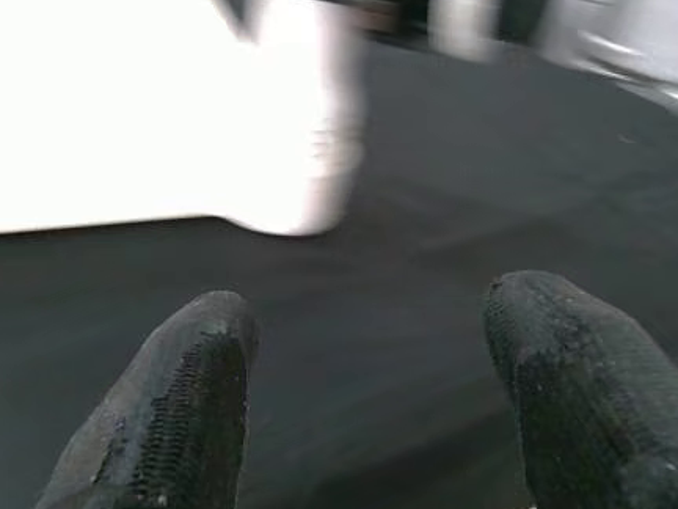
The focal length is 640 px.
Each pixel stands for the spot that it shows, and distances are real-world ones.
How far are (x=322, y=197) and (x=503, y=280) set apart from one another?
22.7 cm

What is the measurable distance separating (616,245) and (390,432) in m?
0.220

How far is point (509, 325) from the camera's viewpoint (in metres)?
0.090

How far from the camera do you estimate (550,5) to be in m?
0.205

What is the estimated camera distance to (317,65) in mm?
261

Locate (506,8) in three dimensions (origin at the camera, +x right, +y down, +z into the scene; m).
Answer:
(0.053, -0.078, 0.208)

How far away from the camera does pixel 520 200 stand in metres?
0.405

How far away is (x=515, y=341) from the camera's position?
87mm

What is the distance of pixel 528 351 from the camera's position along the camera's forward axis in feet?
0.269

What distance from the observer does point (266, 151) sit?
12.01 inches

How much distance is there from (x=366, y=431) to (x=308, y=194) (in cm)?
12.1

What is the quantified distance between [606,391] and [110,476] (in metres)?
0.050

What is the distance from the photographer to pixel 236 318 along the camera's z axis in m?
0.091

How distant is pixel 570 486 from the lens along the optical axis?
73mm

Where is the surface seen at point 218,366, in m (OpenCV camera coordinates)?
(-0.014, 0.013, 0.078)

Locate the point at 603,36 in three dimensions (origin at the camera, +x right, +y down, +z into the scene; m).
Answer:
(0.082, -0.067, 0.202)

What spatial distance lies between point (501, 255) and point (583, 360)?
0.949ft
